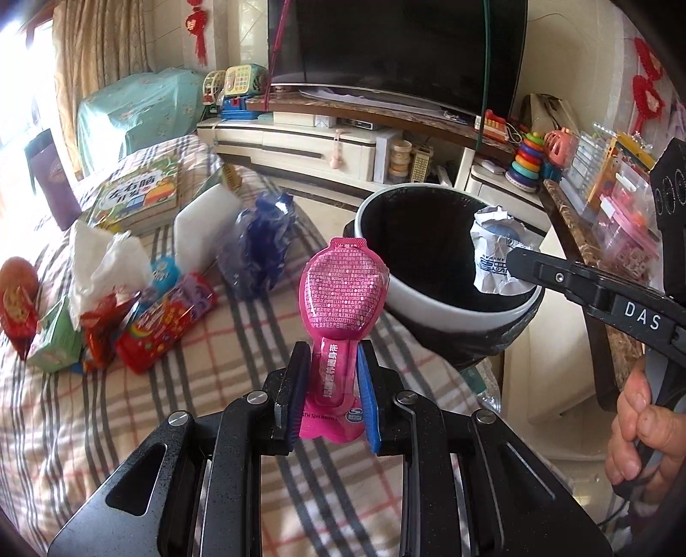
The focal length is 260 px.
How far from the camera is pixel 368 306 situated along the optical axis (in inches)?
4.67

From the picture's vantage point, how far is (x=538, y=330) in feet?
1.820

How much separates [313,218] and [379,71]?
0.773 m

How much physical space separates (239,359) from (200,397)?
4.0cm

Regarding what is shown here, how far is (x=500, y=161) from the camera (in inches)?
33.36

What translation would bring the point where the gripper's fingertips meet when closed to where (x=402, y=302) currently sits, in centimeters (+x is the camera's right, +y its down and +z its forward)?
(5.5, -2.0, 6.4)

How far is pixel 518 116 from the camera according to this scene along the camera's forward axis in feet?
2.623

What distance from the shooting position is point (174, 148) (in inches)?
17.45

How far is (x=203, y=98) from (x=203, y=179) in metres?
1.468

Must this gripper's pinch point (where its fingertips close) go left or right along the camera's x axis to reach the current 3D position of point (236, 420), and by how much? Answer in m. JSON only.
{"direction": "left", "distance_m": 0.027}

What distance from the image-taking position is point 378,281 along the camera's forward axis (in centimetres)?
12.3

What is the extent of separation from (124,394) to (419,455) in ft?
0.660

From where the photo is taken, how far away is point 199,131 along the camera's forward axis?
1.325 metres

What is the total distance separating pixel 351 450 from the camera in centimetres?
13.7

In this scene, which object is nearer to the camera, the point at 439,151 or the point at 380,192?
the point at 380,192

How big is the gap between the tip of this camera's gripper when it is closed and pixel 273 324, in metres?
0.077

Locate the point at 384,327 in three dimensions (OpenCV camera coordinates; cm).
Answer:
(3.9, 3.2, 18.5)

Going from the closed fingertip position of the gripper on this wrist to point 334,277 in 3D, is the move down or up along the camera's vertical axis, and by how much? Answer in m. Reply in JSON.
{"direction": "up", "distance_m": 0.038}

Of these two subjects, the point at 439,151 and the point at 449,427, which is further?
the point at 439,151

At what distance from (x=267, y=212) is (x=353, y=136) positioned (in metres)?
0.999

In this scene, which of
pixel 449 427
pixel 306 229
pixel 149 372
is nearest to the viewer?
pixel 449 427

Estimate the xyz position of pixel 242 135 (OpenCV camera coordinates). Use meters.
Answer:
(-0.475, -0.800, 1.226)

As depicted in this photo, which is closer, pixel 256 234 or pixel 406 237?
pixel 256 234

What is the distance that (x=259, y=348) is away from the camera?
180 millimetres

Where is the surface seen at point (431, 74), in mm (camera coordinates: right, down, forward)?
(426, -880, 801)

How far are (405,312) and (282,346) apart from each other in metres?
0.096

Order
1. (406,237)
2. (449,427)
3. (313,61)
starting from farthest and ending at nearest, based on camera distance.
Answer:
(313,61)
(406,237)
(449,427)
